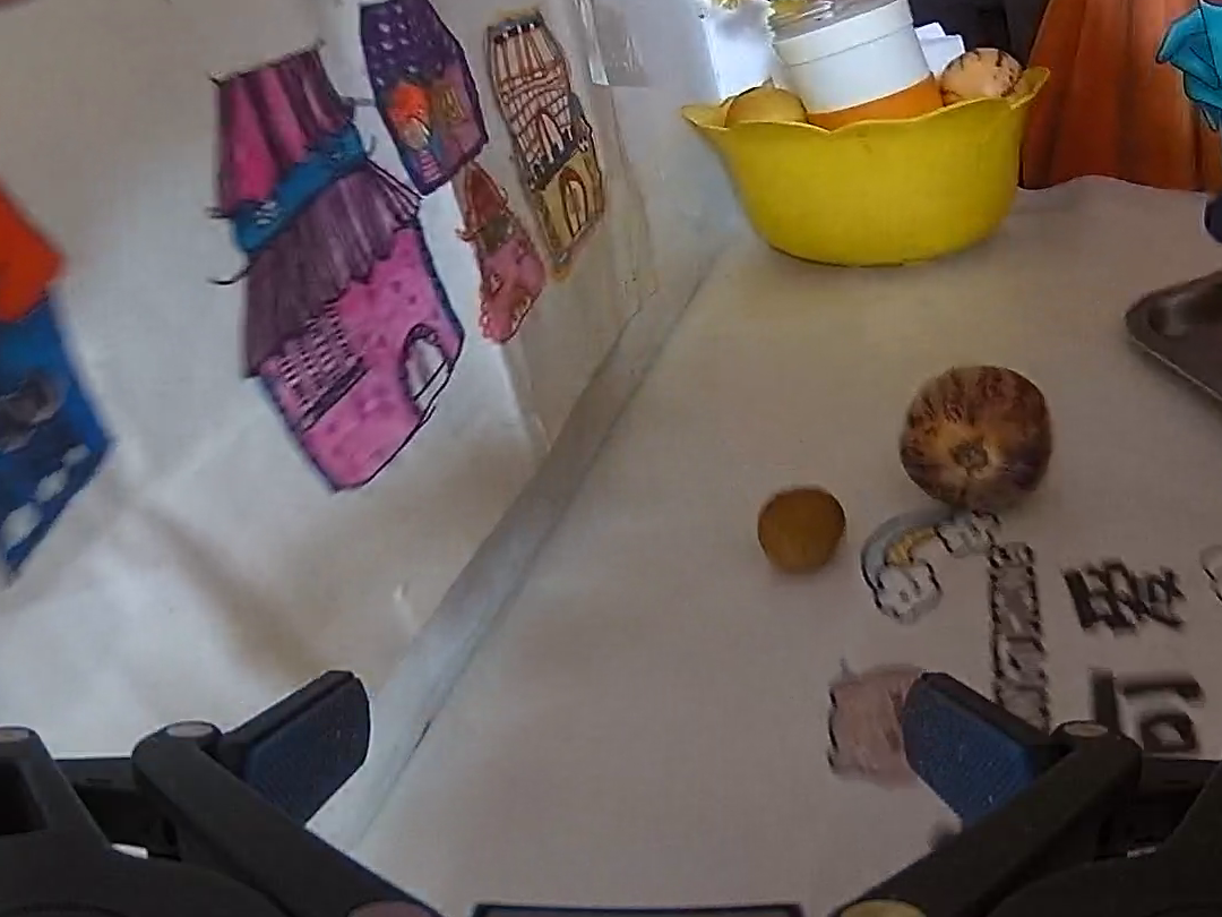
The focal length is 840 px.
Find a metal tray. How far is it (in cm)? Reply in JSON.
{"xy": [1203, 326], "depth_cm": 32.6}
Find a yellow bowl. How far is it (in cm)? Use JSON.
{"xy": [869, 189], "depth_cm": 40.5}
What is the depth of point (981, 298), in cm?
40.0
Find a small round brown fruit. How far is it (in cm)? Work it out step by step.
Position in the image: (800, 521)
Endpoints: (757, 530), (844, 530)
Apparent size = 844 - 757 = 87 px
Actual size: about 2.8 cm
Depth = focal length * actual size / apparent size = 840 * 2.8 / 87 = 27.0 cm
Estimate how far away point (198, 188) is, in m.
0.157
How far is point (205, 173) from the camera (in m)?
0.159
